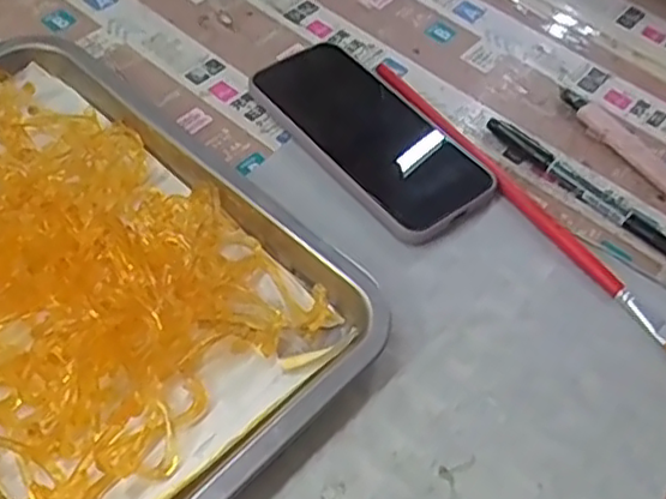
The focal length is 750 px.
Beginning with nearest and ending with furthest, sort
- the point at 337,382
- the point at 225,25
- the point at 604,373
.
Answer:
the point at 337,382 → the point at 604,373 → the point at 225,25

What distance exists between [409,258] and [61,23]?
0.303 meters

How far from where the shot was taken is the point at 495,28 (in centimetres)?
56.8

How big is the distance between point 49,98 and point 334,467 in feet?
0.986

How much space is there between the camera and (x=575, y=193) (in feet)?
1.524

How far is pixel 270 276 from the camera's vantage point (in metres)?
0.400

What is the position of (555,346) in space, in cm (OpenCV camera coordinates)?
(11.6, 5.1, 39.7)

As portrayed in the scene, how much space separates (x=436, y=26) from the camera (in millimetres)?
561

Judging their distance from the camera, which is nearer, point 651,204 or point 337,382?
point 337,382

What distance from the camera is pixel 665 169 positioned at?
0.483m

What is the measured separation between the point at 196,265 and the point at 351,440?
4.47 inches

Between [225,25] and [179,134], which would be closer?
[179,134]

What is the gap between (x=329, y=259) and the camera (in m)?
0.393

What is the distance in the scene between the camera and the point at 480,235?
0.438 metres

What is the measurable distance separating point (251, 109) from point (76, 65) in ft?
0.373

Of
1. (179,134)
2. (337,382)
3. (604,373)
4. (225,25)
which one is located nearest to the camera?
(337,382)

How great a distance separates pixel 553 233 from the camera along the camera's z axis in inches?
17.25

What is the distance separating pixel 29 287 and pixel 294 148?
0.184 meters

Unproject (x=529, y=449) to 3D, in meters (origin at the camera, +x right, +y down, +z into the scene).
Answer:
(0.094, 0.095, 0.359)

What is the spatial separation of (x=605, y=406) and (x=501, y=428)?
58 millimetres

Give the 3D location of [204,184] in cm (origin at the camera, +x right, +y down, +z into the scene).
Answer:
(-7.3, -3.7, 42.5)

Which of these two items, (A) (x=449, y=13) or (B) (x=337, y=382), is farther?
(A) (x=449, y=13)

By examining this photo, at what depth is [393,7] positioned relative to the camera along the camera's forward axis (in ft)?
1.872
